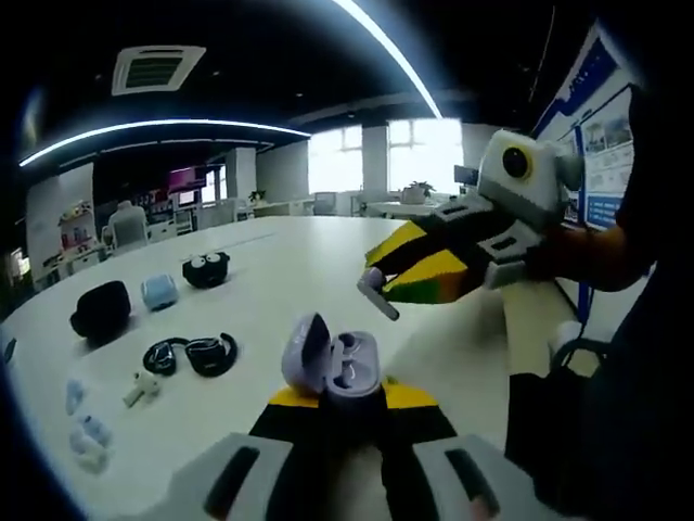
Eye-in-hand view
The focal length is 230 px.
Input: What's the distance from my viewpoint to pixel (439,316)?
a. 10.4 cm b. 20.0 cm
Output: b. 20.0 cm
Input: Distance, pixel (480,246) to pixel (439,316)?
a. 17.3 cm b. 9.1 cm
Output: b. 9.1 cm
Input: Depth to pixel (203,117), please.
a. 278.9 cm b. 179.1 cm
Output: a. 278.9 cm
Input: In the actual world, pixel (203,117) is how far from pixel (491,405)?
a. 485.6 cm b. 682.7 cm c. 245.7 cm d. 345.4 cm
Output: a. 485.6 cm
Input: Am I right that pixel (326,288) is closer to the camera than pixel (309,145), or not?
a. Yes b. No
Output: a. Yes
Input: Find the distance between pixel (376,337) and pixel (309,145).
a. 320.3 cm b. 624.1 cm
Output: b. 624.1 cm
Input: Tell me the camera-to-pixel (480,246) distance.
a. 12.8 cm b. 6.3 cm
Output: a. 12.8 cm
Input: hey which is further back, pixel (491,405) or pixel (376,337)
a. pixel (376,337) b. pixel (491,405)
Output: a. pixel (376,337)
